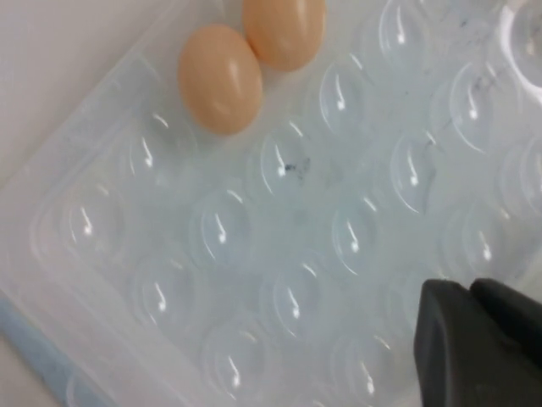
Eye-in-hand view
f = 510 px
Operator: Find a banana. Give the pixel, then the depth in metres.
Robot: I can't tell, because I don't see any banana.
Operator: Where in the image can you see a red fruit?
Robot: I can't see the red fruit here.
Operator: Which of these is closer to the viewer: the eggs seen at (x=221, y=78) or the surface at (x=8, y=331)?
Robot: the eggs seen at (x=221, y=78)
